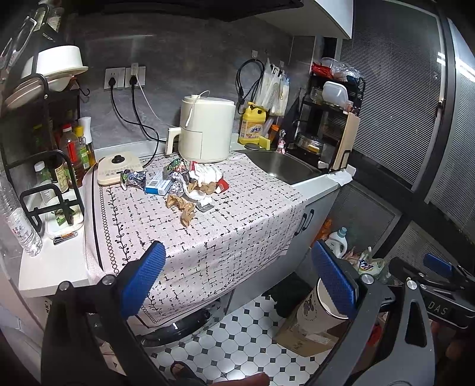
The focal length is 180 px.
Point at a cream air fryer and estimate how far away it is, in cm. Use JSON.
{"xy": [206, 129], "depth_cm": 64.4}
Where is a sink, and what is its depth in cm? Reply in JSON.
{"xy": [281, 163], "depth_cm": 103.1}
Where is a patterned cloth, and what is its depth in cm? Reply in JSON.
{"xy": [207, 232], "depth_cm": 42.0}
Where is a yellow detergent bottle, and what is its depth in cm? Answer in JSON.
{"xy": [252, 123], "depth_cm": 96.1}
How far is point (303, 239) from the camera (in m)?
0.928
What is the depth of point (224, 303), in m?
0.765
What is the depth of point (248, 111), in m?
0.926
